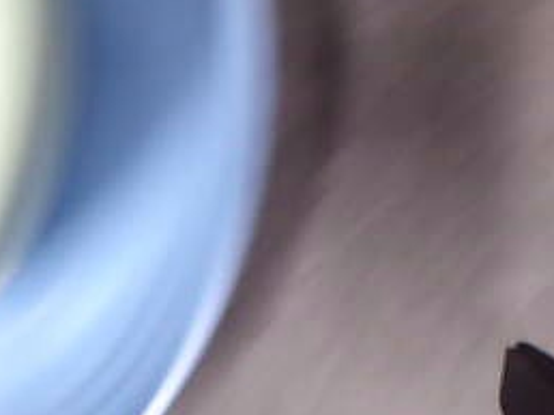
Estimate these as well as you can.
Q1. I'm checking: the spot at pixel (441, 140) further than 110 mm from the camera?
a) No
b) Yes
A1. b

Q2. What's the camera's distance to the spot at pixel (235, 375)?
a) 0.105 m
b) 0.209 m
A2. b

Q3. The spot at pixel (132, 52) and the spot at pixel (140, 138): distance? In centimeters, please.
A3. 1.9 cm

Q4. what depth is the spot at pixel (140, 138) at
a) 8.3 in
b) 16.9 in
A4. a

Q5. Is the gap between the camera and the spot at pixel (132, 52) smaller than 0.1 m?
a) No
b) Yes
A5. a

